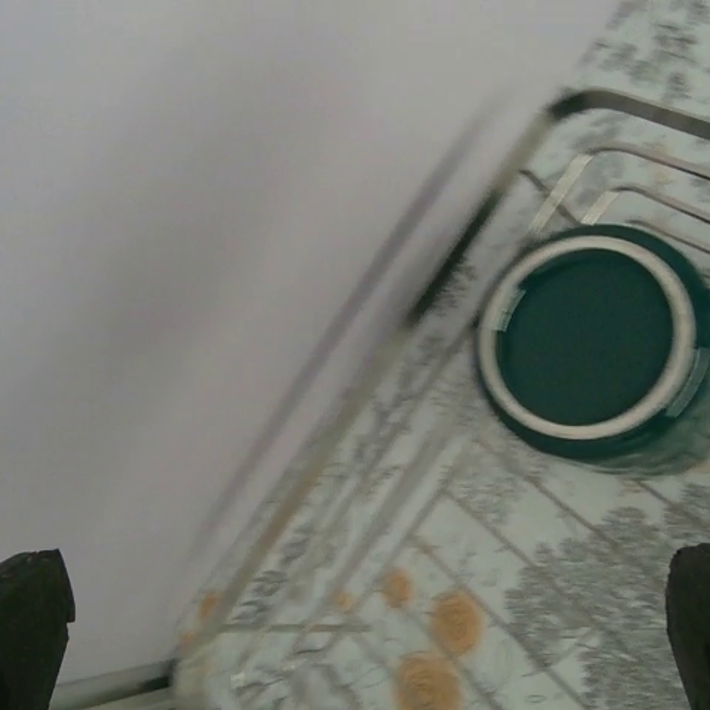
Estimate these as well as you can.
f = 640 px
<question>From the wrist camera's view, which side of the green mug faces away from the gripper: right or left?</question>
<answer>right</answer>
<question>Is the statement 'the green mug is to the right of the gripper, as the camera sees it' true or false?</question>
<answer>true</answer>
